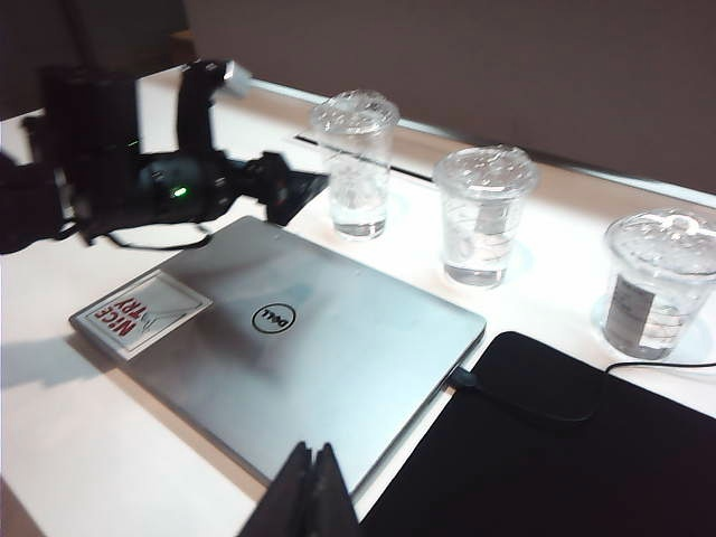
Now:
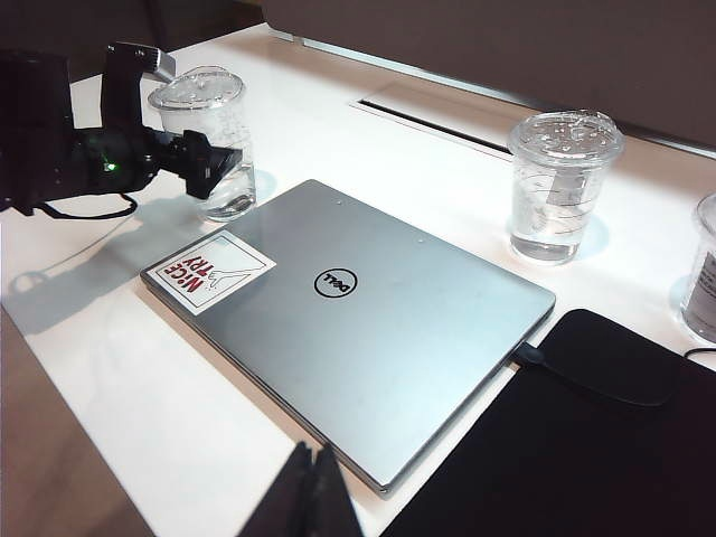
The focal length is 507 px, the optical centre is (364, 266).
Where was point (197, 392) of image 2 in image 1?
[132, 440]
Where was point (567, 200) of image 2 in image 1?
[492, 229]
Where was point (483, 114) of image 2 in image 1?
[415, 148]
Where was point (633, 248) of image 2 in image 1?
[555, 271]
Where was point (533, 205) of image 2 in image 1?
[460, 234]
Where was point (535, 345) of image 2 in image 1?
[468, 368]
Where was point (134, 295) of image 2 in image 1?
[64, 343]
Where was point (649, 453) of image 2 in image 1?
[577, 466]
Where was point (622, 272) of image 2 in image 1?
[546, 294]
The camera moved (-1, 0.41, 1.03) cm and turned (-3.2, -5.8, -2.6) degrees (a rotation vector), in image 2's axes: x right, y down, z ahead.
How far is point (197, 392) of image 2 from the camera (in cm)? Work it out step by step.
In image 1: (132, 440)
Lens distortion: small
Corrected for the turn = (132, 440) rotated by (3.2, 5.8, 2.6) degrees = (188, 394)
Disparity in x = 188 - 197 = -9 px, too small to triangulate
Depth ~ 40.6 cm
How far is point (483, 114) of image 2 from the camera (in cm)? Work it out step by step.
In image 1: (415, 148)
Lens distortion: small
Corrected for the turn = (415, 148) rotated by (3.2, 5.8, 2.6) degrees = (475, 119)
Disparity in x = 475 - 483 = -8 px, too small to triangulate
Depth ~ 77.9 cm
